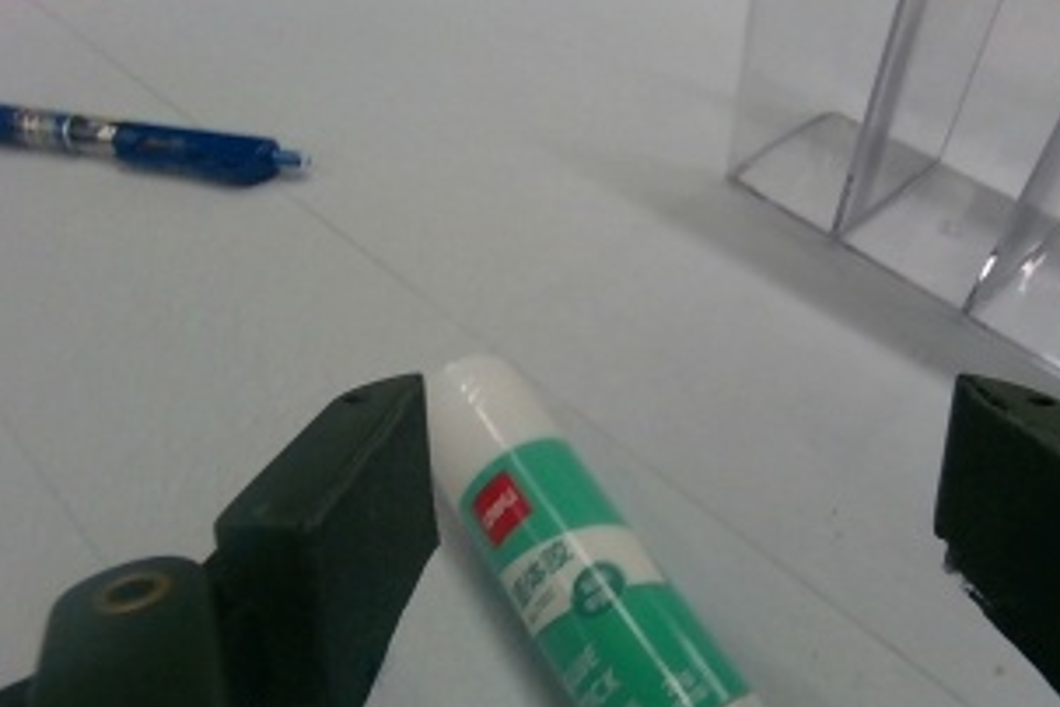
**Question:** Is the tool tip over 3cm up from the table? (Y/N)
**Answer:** Y

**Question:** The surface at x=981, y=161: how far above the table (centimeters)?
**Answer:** 4.3

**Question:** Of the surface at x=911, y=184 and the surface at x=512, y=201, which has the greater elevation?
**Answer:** surface at x=911, y=184

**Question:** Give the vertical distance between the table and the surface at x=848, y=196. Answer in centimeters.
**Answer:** 1.7

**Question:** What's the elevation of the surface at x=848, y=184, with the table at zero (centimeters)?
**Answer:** 2.0

